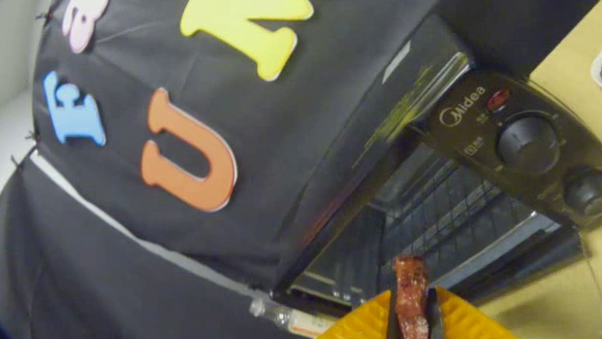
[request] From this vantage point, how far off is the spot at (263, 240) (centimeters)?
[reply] 84.0 centimeters
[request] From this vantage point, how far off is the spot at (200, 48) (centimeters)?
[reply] 62.3 centimeters
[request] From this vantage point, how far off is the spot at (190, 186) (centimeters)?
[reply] 82.3 centimeters
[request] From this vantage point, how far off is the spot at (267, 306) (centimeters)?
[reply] 56.5 centimeters
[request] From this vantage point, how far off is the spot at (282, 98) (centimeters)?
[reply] 62.2 centimeters
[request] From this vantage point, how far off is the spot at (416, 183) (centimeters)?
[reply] 44.7 centimeters
